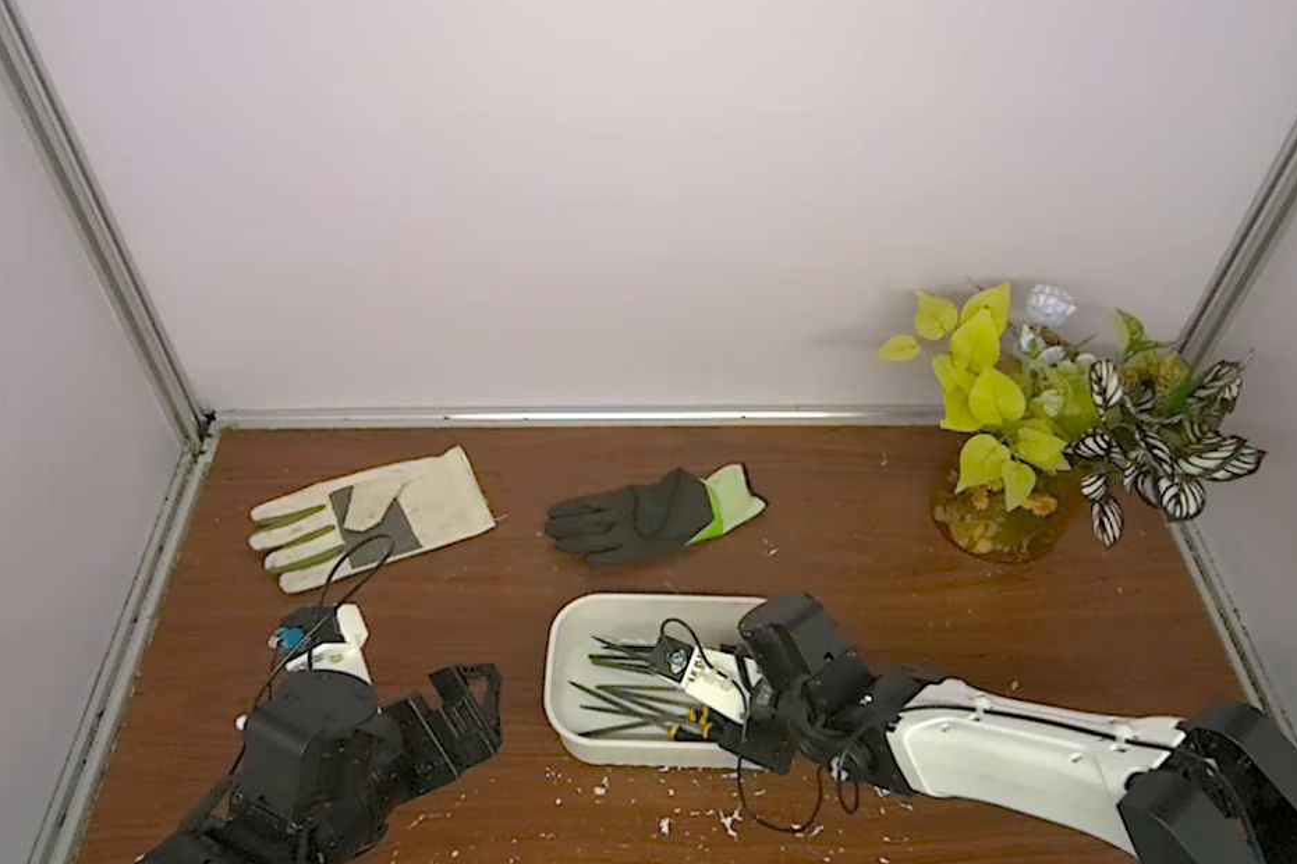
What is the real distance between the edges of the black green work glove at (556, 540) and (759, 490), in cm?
24.1
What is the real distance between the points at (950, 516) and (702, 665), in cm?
43.3
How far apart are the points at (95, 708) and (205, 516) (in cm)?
24.1
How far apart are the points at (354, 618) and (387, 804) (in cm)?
13.4
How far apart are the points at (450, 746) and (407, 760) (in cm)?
2.9
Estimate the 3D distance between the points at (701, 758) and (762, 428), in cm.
47.1
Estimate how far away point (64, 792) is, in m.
0.999
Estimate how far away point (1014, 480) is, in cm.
91.1
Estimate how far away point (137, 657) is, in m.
1.060
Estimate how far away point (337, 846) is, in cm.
58.4
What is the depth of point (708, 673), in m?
0.822
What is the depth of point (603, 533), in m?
1.116
